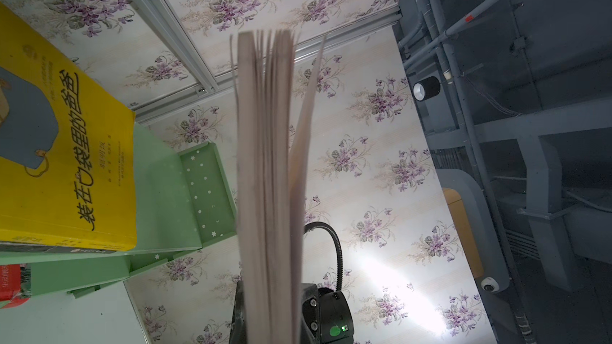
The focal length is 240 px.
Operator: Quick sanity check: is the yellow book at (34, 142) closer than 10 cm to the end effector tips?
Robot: No
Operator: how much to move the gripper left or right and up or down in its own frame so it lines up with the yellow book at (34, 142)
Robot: 15.5 cm left / 3.7 cm up
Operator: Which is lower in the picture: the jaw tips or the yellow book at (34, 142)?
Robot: The jaw tips
